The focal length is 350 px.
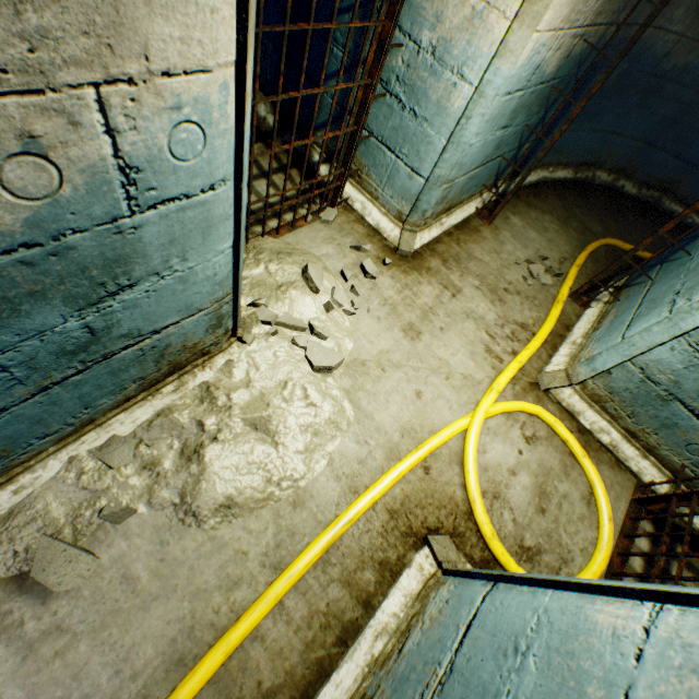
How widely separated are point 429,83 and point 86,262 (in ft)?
7.78

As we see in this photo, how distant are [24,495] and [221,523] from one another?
0.86 metres

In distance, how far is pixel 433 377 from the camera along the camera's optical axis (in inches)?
102

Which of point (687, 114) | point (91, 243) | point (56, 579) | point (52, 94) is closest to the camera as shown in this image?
point (52, 94)

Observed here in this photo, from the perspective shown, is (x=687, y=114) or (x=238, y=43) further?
(x=687, y=114)

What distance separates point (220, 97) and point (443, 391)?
7.12ft

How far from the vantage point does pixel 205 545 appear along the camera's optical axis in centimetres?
172

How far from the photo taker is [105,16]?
2.16 ft

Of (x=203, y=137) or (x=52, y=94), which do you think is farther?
(x=203, y=137)

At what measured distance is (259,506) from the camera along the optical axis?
1.86 meters

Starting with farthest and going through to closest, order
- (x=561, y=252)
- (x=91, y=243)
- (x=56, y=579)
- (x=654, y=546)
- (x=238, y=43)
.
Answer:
(x=561, y=252), (x=654, y=546), (x=56, y=579), (x=91, y=243), (x=238, y=43)

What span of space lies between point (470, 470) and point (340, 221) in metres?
2.28

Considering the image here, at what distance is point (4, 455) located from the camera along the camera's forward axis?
140 centimetres

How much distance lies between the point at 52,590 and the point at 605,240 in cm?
566

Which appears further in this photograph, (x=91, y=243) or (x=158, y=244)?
(x=158, y=244)

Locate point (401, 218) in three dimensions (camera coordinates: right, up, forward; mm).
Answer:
(452, 1137, 3045)

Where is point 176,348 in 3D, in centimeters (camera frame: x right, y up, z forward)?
(-85, 0, 172)

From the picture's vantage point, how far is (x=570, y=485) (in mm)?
2498

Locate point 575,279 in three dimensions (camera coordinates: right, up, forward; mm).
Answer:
(2430, 759, 3766)

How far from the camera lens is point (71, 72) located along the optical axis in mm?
683

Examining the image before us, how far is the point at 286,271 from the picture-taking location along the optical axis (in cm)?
250

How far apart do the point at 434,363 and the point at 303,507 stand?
1.40 meters

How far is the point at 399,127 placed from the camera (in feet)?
8.57
